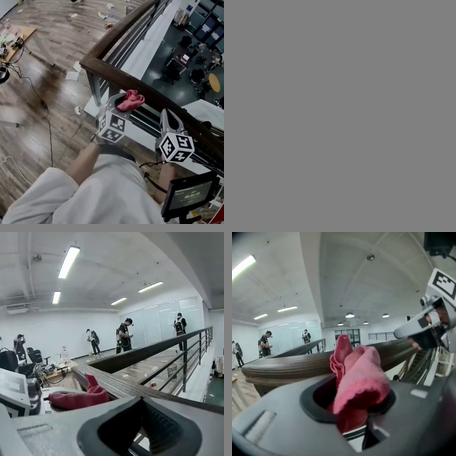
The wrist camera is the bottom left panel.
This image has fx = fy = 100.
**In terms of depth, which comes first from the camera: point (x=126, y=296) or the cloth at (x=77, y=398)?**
the cloth at (x=77, y=398)

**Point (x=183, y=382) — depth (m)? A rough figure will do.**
1.17 metres

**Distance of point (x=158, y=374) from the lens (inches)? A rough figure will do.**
85 inches

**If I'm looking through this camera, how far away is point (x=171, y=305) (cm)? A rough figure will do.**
395 centimetres

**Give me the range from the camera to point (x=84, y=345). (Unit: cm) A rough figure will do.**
618 centimetres

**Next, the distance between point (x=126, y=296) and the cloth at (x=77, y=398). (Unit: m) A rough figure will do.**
6.71 metres

